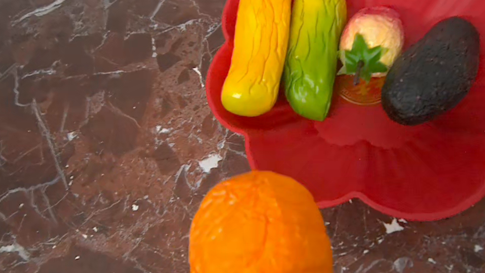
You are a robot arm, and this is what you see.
Which way, right or left in the camera's view, would the strawberry located at 371,30 move if kicked on the side turned away from the orange ball? Answer in JSON.
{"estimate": "left"}
Suppose an object were set at the exact midpoint of the orange ball and the avocado. Would it show up left of the orange ball in the image? Answer in JSON.
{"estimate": "no"}
If a printed copy of the photo were rotated by 180 degrees once, where would the avocado be, left or right? Answer in JSON.
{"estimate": "left"}
Suppose a depth sensor's output is colored so far things are bright and near things are dark. Which of the strawberry located at 371,30 or the orange ball shows up darker? Answer in JSON.
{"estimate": "the orange ball"}
Using the usual image convention with the origin at the top-left corner, which has a greater row index: the orange ball or the avocado? Answer in JSON.
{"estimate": "the orange ball"}
